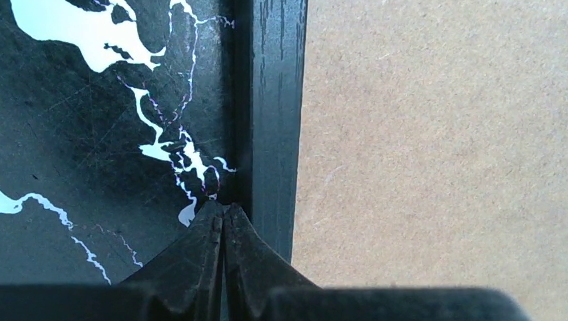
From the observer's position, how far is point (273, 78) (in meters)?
0.124

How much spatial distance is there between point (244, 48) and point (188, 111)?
25 mm

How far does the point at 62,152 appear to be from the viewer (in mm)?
117

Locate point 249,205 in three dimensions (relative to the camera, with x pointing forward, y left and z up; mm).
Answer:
(144, 12, -15)

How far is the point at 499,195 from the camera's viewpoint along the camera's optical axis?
19.0 cm

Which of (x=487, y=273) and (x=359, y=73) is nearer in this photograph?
(x=359, y=73)

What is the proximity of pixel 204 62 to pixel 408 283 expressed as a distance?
5.35 inches

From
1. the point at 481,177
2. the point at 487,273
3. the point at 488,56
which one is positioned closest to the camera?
the point at 488,56

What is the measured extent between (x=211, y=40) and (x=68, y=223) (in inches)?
2.83

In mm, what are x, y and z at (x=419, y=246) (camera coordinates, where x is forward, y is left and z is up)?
(188, -56, -36)

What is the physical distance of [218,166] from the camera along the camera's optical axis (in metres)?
0.140

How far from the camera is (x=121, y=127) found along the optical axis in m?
0.120

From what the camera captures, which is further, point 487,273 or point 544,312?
point 544,312

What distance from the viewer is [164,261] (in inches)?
3.47

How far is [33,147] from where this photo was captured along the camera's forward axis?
0.113m

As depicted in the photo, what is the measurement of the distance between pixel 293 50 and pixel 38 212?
9.0cm

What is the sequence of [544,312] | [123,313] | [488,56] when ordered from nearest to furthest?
[123,313] → [488,56] → [544,312]

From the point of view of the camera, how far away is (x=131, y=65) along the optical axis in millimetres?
113

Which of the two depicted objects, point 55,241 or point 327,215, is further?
point 327,215

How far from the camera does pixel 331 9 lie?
122mm

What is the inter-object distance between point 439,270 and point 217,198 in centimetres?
11.3

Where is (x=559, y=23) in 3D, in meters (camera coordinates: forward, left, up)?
(0.154, -0.091, 0.046)

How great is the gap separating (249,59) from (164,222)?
6.2cm
